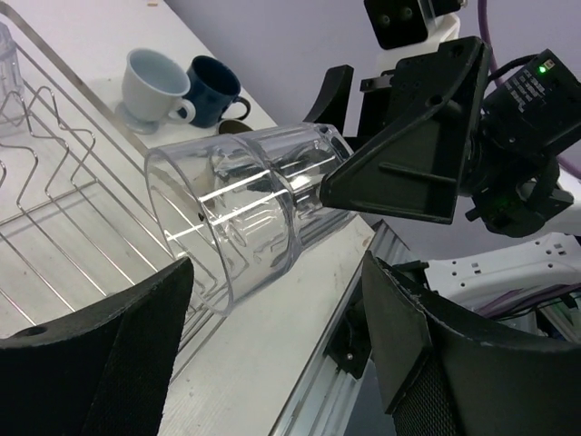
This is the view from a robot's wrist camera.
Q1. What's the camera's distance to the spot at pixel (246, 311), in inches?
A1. 19 inches

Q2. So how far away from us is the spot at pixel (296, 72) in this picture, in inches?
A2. 30 inches

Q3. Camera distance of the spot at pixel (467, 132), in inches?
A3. 7 inches

